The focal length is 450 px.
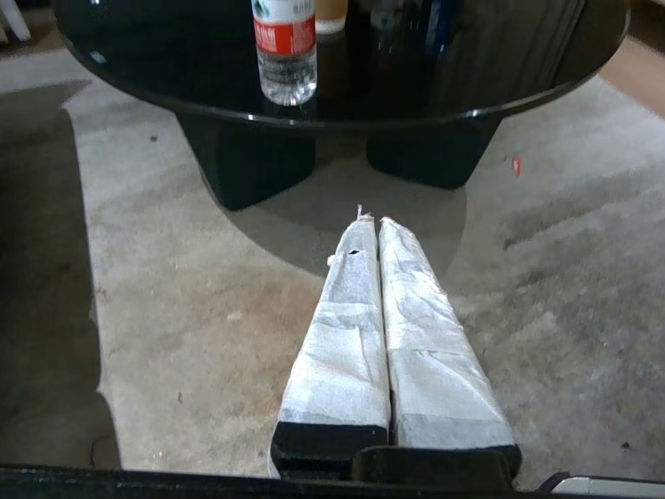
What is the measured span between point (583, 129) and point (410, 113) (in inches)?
36.86

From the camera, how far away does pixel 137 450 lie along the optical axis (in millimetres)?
679

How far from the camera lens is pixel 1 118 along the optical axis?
1210mm

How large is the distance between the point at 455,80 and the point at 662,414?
2.092ft

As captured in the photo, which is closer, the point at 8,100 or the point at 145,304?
the point at 145,304

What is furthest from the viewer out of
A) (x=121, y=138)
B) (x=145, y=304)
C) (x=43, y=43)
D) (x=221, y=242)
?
(x=43, y=43)

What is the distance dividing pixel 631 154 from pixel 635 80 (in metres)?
0.400

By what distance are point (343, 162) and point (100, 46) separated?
1.995 feet

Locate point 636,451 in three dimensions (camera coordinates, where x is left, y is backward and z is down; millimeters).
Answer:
(-472, -682, 313)

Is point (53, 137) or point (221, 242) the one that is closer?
point (221, 242)

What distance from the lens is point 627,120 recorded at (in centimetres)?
123.7

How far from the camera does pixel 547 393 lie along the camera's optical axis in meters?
0.739

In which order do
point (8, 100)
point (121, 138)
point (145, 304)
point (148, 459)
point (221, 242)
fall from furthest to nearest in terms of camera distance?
point (8, 100), point (121, 138), point (221, 242), point (145, 304), point (148, 459)

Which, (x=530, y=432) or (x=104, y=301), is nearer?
(x=530, y=432)

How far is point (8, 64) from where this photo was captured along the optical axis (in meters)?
1.386

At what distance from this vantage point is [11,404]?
72.0 cm

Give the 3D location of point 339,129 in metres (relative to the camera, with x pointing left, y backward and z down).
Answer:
(-0.007, -0.487, -0.130)

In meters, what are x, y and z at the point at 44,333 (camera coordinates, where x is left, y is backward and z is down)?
(0.520, -0.800, 0.151)

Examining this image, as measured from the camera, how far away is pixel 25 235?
3.091 feet

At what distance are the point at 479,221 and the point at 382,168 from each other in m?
0.252

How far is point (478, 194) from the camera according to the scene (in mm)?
1035

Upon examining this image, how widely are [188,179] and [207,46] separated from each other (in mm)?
500

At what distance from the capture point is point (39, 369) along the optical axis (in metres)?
0.758
